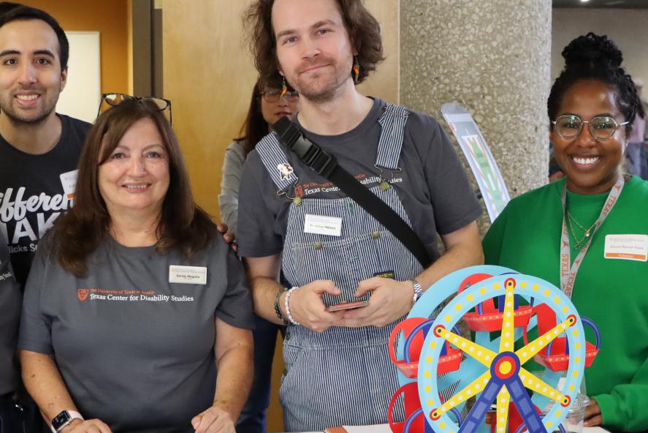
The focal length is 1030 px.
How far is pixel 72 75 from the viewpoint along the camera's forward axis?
29.9ft

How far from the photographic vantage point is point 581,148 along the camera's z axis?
2.28 meters

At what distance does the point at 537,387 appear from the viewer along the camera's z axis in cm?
182

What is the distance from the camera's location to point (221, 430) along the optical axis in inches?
81.5

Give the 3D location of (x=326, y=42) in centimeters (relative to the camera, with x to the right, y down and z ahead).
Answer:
(0, -39, 228)

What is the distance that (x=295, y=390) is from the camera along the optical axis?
7.52 ft

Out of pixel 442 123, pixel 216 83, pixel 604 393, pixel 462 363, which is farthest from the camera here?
pixel 216 83

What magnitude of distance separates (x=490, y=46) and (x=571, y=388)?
85.6 inches

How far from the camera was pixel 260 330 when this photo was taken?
3160 millimetres

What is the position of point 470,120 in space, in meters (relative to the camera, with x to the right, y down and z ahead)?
(0.49, -0.32, 3.43)

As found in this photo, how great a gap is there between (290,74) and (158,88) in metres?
3.12

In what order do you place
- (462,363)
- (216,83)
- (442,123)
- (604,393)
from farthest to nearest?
(216,83)
(442,123)
(604,393)
(462,363)

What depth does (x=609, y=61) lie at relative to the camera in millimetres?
2300

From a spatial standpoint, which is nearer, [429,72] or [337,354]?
[337,354]

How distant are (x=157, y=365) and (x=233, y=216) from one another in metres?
1.12

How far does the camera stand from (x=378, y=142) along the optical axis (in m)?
2.33

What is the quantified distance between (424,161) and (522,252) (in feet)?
0.99

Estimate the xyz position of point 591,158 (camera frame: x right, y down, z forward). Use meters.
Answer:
(0.59, -0.13, 2.27)

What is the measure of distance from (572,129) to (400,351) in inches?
30.2

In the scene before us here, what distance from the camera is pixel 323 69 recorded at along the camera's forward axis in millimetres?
2262

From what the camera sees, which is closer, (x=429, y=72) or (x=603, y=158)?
(x=603, y=158)

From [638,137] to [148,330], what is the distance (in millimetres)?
8675

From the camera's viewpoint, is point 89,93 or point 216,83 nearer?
point 216,83
